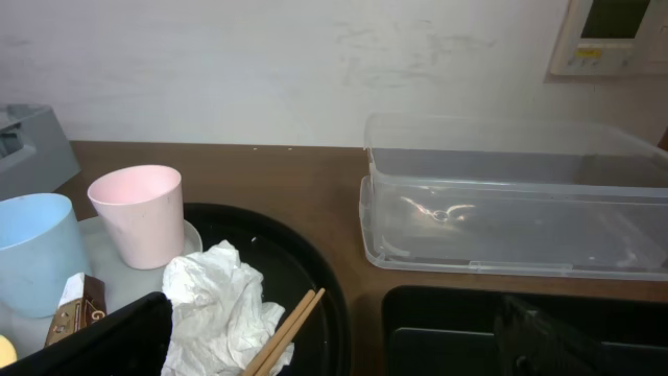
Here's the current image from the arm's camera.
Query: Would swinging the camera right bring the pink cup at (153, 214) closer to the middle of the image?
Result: no
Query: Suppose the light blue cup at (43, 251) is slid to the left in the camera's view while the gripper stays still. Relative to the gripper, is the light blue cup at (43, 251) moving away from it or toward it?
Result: away from it
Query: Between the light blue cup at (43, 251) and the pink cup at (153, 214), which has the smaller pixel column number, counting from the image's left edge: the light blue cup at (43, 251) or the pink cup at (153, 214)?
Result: the light blue cup
